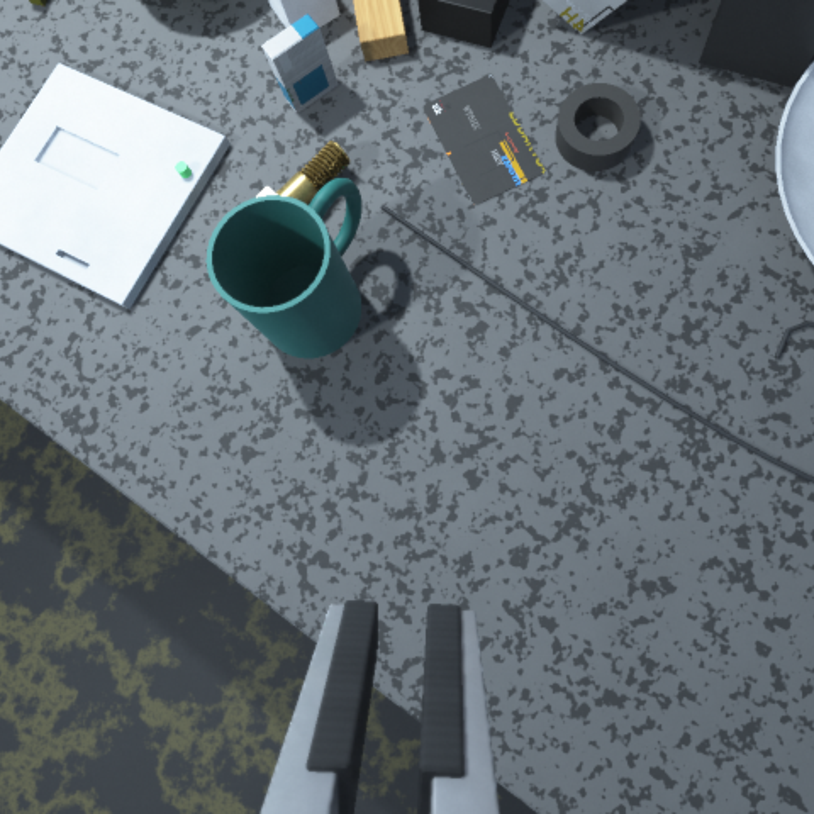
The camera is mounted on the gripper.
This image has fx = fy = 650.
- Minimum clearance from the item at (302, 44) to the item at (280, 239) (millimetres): 101 mm
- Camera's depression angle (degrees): 76 degrees
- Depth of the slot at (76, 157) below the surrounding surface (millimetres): 3 mm
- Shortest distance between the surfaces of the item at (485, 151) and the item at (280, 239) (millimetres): 78 mm
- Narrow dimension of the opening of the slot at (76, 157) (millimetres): 30 mm
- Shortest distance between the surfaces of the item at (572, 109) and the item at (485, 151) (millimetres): 15 mm
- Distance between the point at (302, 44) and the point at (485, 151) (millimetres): 135 mm
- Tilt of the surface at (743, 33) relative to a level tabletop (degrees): 90 degrees
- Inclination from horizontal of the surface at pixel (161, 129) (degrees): 0 degrees
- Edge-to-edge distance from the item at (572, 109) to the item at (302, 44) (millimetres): 158 mm
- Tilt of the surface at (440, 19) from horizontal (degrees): 90 degrees
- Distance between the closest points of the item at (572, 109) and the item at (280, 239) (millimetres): 139 mm
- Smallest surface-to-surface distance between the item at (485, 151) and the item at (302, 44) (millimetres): 65 mm
